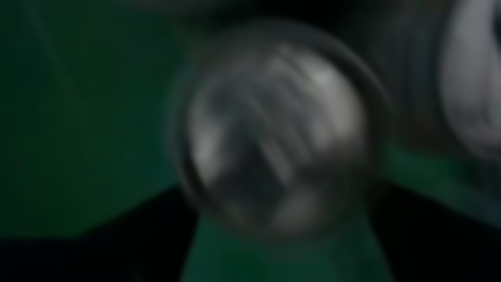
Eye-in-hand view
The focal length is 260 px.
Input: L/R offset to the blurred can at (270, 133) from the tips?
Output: left 0.5 cm
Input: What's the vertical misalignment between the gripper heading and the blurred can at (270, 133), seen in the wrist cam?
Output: up 3.3 cm
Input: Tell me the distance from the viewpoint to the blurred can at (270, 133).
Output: 7.0 cm
